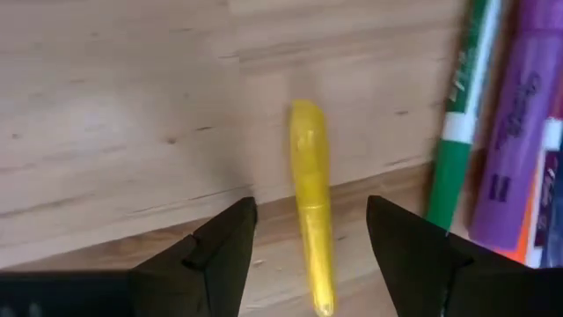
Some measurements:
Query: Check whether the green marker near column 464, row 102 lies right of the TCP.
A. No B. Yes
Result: B
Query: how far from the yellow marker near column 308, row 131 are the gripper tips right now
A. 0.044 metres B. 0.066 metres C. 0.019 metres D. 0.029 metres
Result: D
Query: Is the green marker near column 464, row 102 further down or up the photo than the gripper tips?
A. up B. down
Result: A
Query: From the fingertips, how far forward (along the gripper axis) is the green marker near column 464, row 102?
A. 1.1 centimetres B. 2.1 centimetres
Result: B
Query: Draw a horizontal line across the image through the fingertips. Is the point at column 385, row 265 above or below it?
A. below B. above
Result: A
